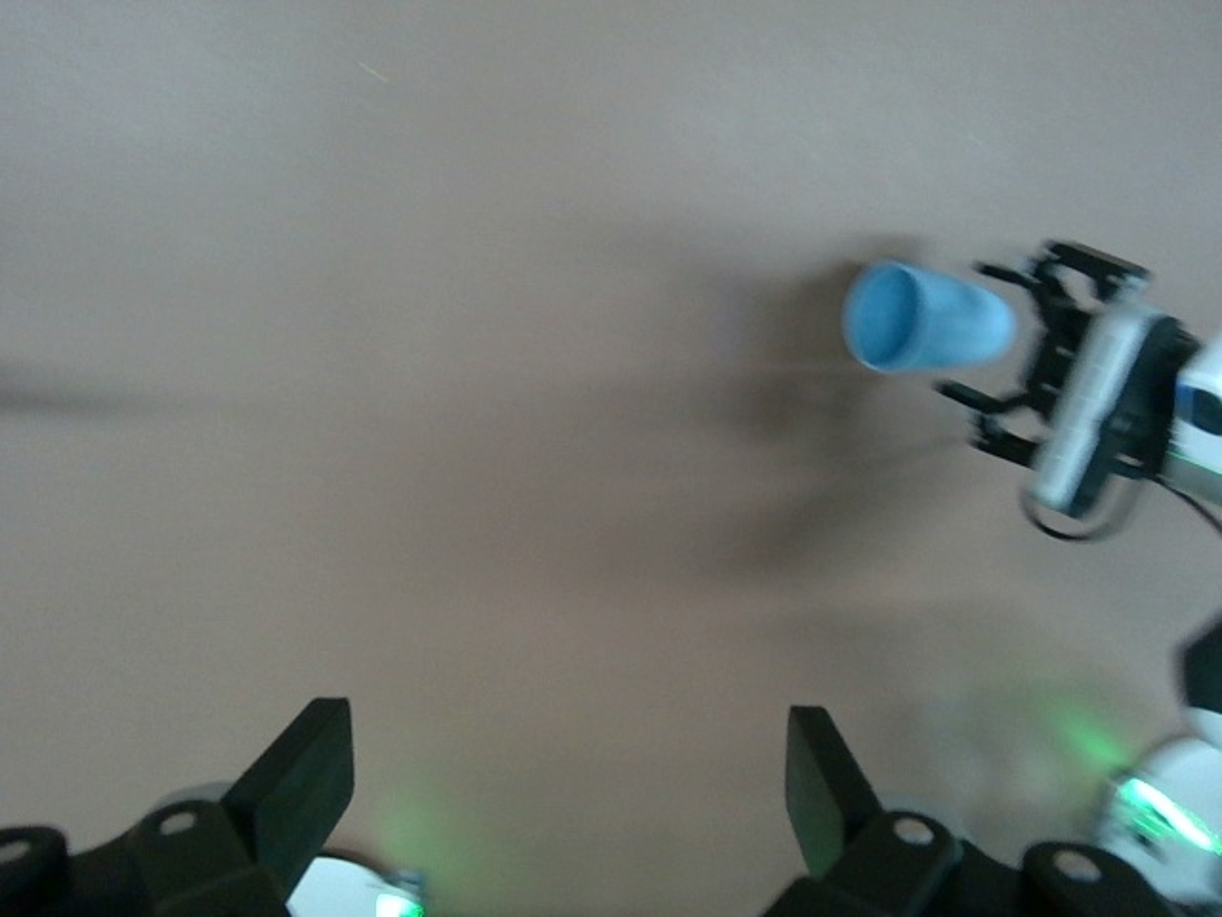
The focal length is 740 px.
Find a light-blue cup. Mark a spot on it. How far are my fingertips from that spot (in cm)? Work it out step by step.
Where the fingertips would meet: at (570, 746), depth ≈ 16.4 cm
Light-blue cup: at (909, 316), depth ≈ 53.1 cm
Ahead = object depth − fingertip depth = 53.1 − 16.4 = 36.7 cm
Right of the fingertips ≈ 22.1 cm
Down from the fingertips ≈ -17.1 cm
Straight-line distance = √(ahead² + right² + down²) = √(36.7² + 22.1² + (-17.1)²) = 46.1 cm
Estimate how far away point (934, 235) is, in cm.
57.5
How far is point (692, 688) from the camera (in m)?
0.69
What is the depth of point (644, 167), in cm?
50.1
